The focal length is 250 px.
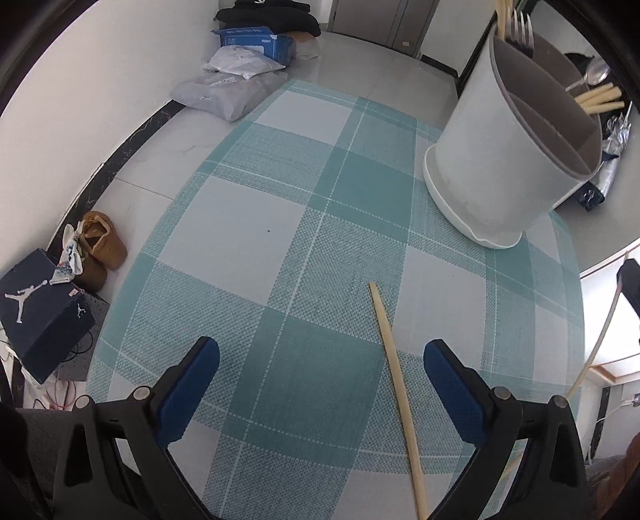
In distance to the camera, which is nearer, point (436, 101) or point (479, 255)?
point (479, 255)

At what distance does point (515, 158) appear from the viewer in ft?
0.318

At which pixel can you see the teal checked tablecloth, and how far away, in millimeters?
[279, 280], 140 millimeters

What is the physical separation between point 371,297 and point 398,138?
0.169m

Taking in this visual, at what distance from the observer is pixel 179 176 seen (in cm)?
65.5

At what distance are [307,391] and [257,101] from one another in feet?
3.313

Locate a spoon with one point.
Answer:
(596, 74)

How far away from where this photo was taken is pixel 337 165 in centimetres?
18.0

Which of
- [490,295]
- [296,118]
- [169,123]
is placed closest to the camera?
[490,295]

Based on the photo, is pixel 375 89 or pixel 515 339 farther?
pixel 375 89

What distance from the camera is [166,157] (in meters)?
0.677

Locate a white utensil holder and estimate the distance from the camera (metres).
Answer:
[508, 159], 0.102 metres

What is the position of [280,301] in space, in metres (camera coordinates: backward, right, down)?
(-0.135, -0.021, 0.016)

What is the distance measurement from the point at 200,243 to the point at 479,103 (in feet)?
0.642

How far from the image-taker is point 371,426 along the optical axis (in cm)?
11.6

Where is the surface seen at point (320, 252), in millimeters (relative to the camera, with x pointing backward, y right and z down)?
(-150, 1, -13)

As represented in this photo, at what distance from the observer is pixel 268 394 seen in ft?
0.379

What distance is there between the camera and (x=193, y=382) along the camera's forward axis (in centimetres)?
7.9

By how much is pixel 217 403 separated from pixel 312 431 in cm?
5.2

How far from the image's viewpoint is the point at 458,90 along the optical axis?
1295mm
